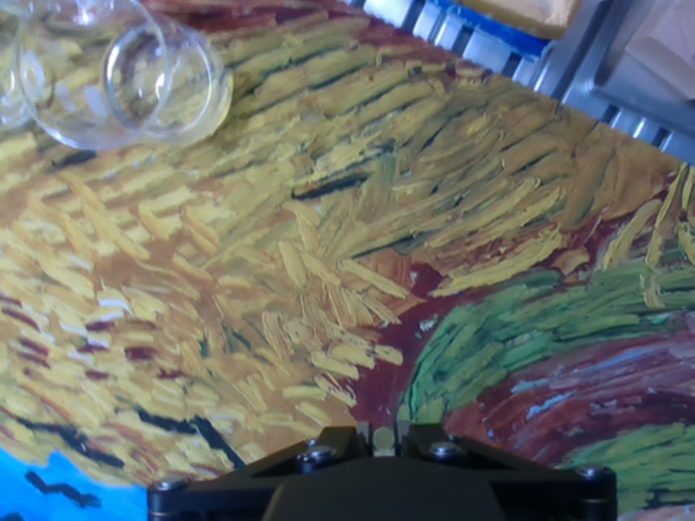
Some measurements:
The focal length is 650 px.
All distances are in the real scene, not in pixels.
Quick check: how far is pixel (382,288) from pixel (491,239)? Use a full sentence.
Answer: The segment joining pixel (382,288) and pixel (491,239) has a length of 3.6 inches.
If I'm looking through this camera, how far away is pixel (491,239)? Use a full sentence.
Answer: The z-distance from the camera to pixel (491,239) is 19.1 inches.
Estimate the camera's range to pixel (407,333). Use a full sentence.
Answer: By my estimate, pixel (407,333) is 19.9 inches from the camera.
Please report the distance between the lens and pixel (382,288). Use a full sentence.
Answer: The scene depth at pixel (382,288) is 19.8 inches.
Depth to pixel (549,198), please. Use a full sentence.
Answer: Pixel (549,198) appears at a camera distance of 18.6 inches.
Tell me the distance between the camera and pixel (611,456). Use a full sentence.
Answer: The camera sees pixel (611,456) at a depth of 19.6 inches.
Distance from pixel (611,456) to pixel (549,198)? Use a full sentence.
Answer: In the real scene, pixel (549,198) and pixel (611,456) are separated by 8.1 inches, point to point.
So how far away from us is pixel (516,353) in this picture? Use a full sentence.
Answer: From where the picture was taken, pixel (516,353) is about 19.5 inches away.
